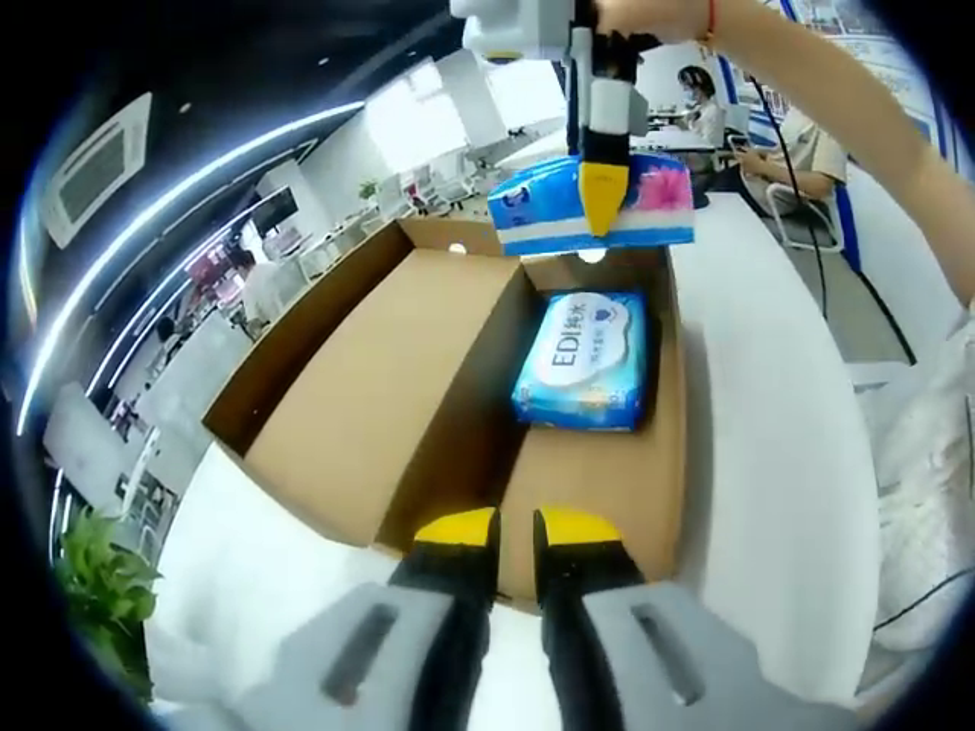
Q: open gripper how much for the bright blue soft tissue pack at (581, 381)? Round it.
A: 10 cm
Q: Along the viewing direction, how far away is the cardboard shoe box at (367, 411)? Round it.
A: 21 cm
